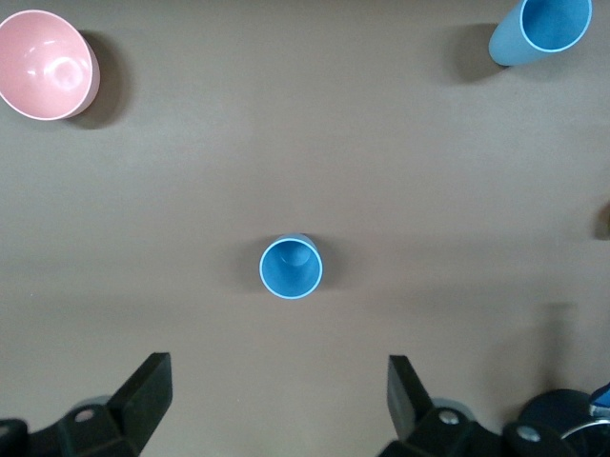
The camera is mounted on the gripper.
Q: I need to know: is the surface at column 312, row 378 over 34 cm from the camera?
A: yes
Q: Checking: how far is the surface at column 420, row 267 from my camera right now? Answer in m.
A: 0.564 m
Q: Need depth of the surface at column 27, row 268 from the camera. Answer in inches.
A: 22.9 in
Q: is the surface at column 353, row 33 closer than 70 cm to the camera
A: yes
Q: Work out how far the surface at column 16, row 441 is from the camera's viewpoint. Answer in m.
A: 0.096 m
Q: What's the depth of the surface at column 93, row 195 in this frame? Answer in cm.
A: 55.9 cm
